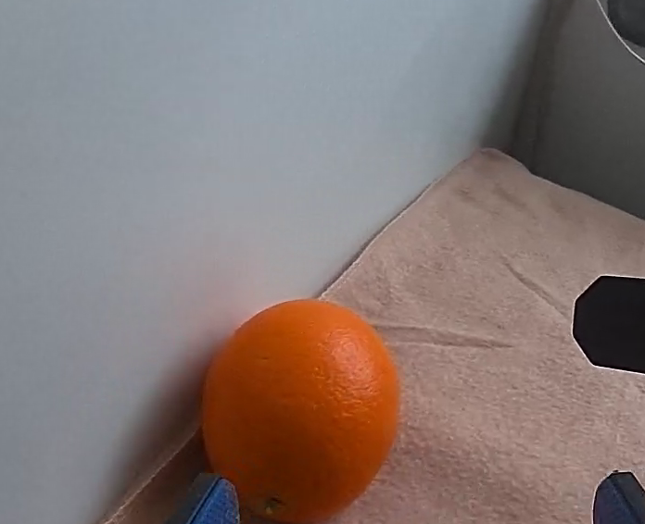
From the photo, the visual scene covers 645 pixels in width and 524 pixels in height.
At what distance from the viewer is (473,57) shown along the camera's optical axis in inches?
13.03

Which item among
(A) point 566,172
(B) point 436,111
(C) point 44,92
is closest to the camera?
(C) point 44,92

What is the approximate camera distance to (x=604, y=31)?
1.468 ft

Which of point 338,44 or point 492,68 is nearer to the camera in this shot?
point 338,44

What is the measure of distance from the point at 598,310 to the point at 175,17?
11.4 cm

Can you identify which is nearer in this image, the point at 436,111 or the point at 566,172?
the point at 436,111

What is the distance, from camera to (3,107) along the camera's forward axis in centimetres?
9.2

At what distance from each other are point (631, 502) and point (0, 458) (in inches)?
5.50

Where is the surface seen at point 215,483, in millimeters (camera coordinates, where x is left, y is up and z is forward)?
(22, -43, 106)

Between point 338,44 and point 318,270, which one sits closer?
point 338,44

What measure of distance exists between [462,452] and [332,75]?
14.6 cm

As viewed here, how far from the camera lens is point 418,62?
0.26 metres

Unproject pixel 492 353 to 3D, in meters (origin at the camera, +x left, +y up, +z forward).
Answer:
(-0.077, -0.041, 0.247)

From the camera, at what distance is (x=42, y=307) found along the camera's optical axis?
0.12 m

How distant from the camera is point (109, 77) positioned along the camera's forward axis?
11.2 cm

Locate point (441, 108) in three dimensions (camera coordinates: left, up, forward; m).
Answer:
(-0.066, 0.090, 0.317)

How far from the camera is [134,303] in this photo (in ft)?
0.49

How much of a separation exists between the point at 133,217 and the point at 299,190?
8.4cm

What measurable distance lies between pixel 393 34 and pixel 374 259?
0.369ft

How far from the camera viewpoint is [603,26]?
0.45m

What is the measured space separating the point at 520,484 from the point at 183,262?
140mm

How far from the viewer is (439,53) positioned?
0.914 feet

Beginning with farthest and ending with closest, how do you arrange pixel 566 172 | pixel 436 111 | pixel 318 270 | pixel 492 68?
pixel 566 172 → pixel 492 68 → pixel 436 111 → pixel 318 270
